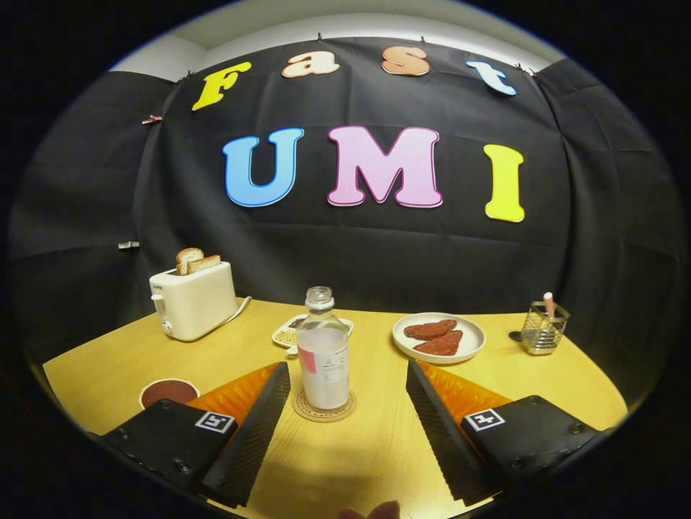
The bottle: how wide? 5.2 cm.
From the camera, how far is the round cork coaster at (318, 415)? 23.0 cm.
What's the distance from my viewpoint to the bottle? 22.1 cm.
